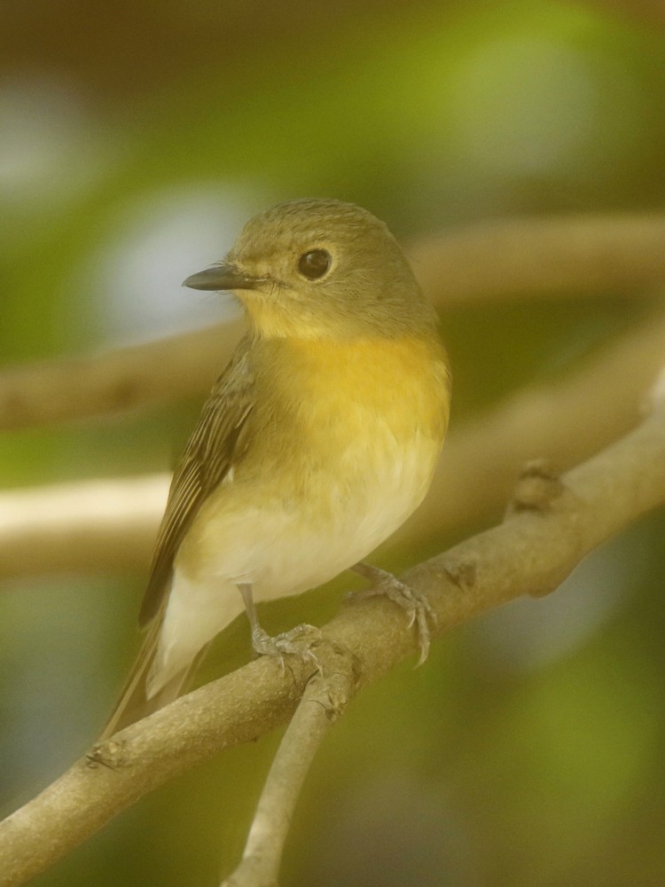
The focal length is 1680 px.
Looking at this photo, what's the depth of the bird?
Answer:
about 30.5 cm
Estimate the bird's real width, not how big it looks in the image.
Answer:
about 4.3 cm
